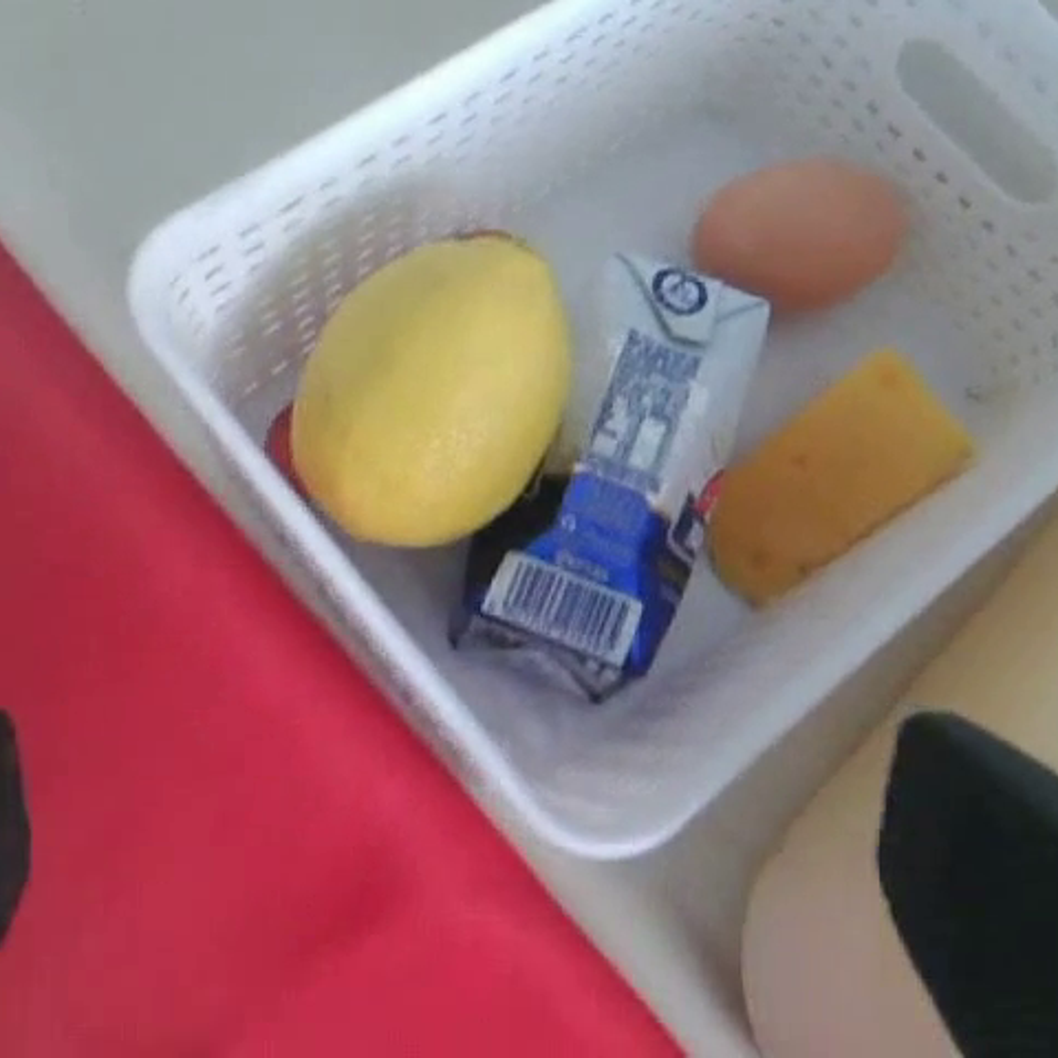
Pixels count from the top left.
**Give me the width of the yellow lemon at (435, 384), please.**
It measures about 54mm.

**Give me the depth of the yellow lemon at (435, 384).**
Estimated at 216mm.

